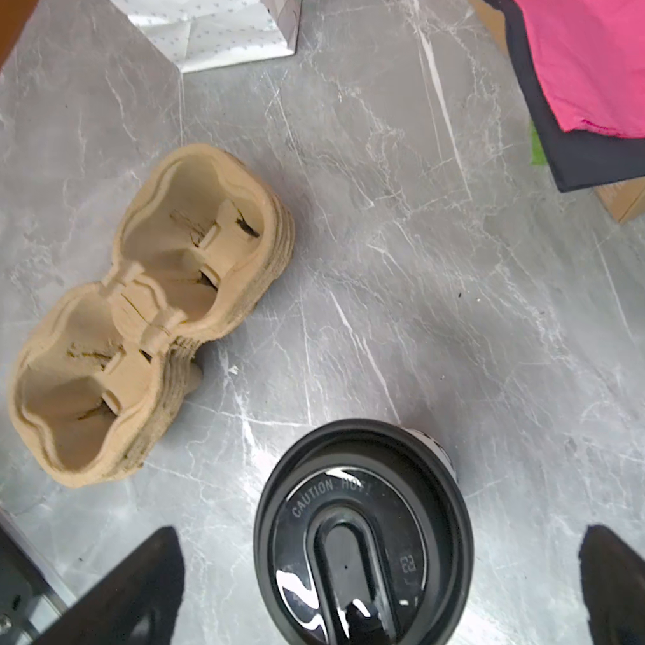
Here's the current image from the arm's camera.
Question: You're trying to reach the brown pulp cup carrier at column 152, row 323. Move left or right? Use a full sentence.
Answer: Aligning the TCP with the brown pulp cup carrier at column 152, row 323 requires a shift to the left.

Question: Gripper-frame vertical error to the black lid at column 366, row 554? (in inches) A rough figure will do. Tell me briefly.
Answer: Move 2 in down.

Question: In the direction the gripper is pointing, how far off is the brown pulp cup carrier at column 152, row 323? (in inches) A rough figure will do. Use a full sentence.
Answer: The approach depth from the fingertips to the brown pulp cup carrier at column 152, row 323 is about 7 in.

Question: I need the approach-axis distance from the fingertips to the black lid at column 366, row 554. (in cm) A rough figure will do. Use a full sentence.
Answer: Projected onto the approach axis, the distance from the fingertips to the black lid at column 366, row 554 comes to 4 cm.

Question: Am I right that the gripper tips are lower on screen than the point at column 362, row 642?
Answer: No.

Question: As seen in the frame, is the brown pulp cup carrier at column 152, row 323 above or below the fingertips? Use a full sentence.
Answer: The brown pulp cup carrier at column 152, row 323 appears above the fingertips in the frame.

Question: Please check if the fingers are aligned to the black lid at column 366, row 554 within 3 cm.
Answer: no

